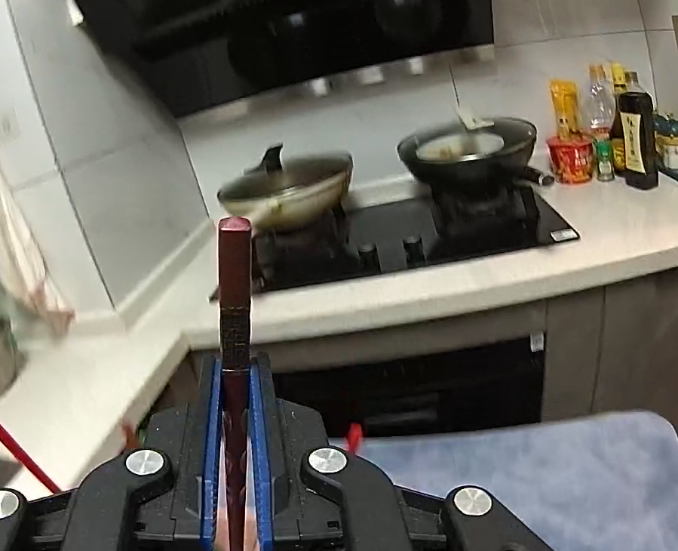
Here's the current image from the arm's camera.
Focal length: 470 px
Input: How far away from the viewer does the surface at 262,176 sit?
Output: About 1.015 m from the camera.
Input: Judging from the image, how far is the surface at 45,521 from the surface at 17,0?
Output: ~0.979 m
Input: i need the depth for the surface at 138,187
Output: I'd estimate 1.014 m.
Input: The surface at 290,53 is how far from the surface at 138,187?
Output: approx 0.497 m
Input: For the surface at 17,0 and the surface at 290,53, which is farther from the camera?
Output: The surface at 290,53 is further away.
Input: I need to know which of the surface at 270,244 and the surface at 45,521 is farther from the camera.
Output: The surface at 270,244, I'd say.
